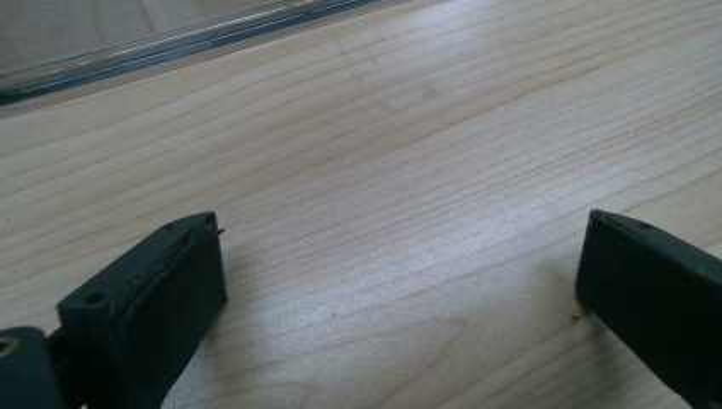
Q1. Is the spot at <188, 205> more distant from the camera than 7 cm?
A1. yes

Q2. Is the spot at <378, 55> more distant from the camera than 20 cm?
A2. no

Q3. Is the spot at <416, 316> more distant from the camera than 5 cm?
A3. yes

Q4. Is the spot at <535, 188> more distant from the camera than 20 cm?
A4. no

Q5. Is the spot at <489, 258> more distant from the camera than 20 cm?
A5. no

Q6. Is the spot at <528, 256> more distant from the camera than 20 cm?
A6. no

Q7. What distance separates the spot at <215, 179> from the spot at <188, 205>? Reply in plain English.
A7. Just about 1.1 cm.

